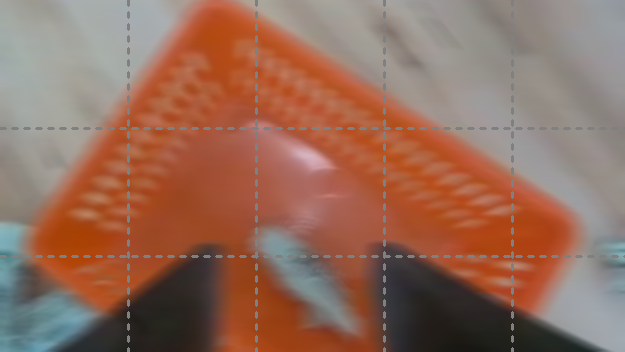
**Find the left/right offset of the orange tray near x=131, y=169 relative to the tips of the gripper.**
left 5.5 cm

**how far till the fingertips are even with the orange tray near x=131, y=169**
approx. 9.4 cm

